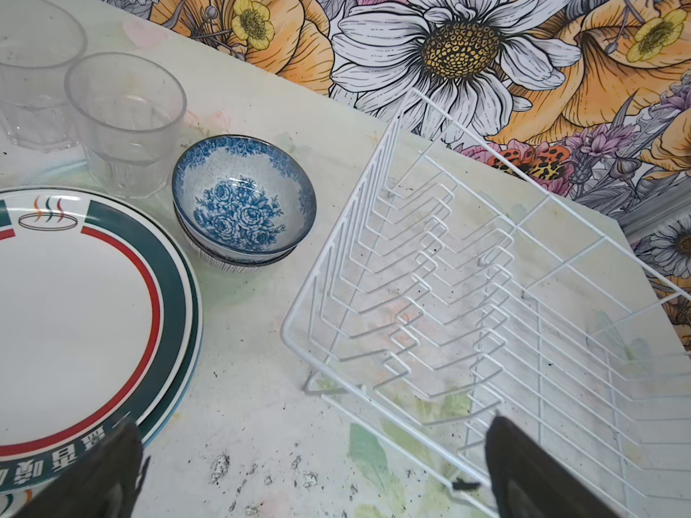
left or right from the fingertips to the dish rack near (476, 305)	Right.
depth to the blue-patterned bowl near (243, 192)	0.34 metres.
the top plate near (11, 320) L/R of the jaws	Left.
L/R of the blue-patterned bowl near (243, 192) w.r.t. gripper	Left.
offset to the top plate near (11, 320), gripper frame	0.19 metres left, 0.06 metres down, 0.12 metres forward.
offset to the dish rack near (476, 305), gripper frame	0.20 metres right, 0.18 metres down, 0.29 metres forward.
